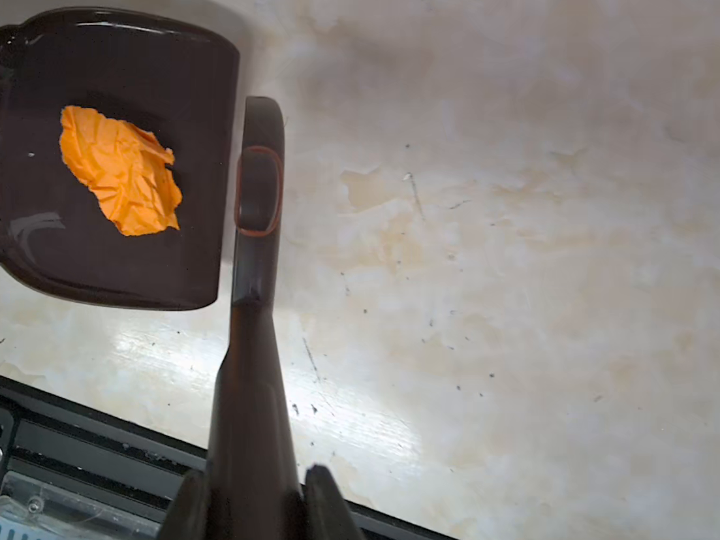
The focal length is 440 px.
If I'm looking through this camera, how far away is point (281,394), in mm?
113 millimeters
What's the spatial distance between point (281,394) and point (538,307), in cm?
29.9 centimeters
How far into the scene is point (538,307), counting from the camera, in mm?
372 millimeters
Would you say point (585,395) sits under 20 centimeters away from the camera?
no
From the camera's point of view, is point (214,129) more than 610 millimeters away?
no
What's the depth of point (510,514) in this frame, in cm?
38.6 centimeters
